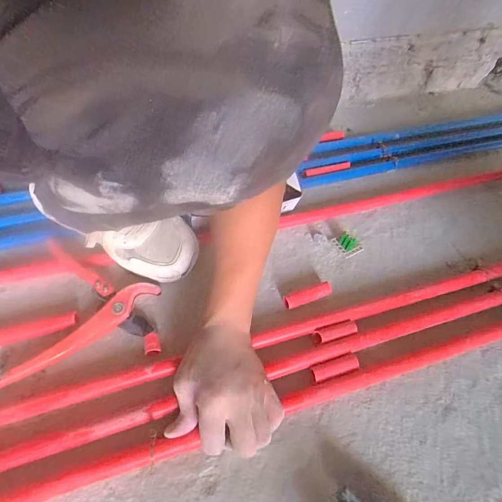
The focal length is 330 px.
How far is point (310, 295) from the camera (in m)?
0.47
